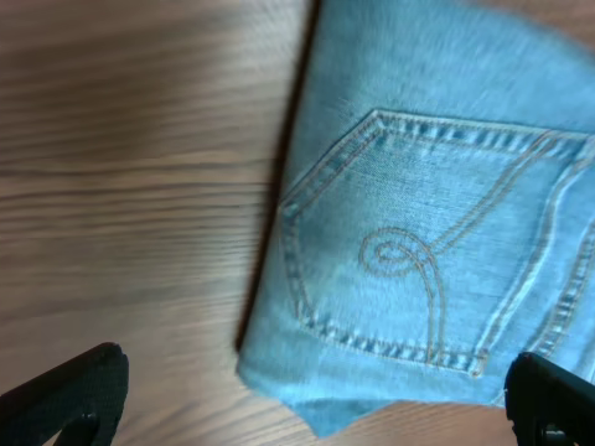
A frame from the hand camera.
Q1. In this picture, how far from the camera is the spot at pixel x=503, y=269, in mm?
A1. 205

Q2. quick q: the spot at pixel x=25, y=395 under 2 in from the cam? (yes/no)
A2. no

